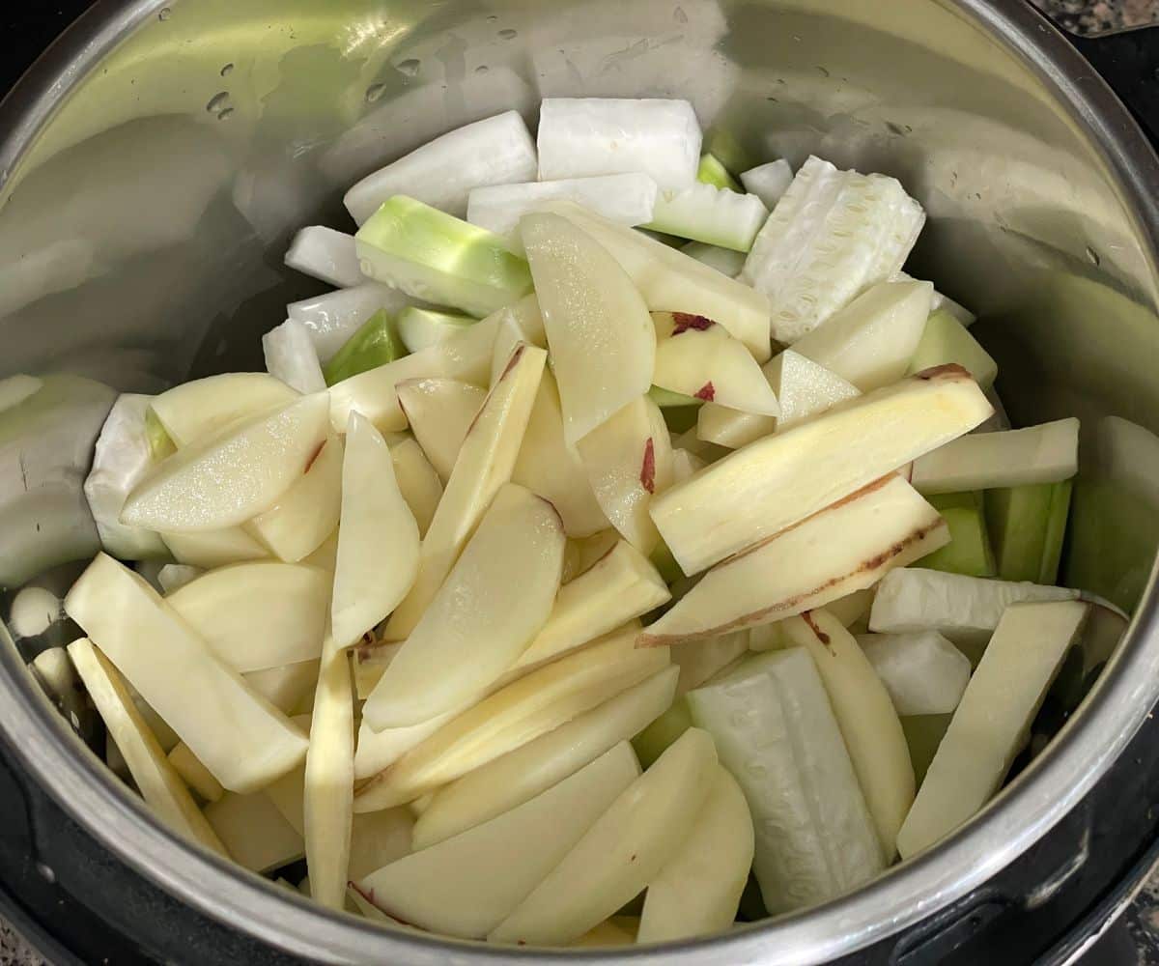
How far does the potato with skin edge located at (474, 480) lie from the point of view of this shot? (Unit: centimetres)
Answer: 32.6cm.
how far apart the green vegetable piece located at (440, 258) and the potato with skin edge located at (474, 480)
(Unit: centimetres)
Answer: 6.6cm.
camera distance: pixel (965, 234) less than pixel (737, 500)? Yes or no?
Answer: No.
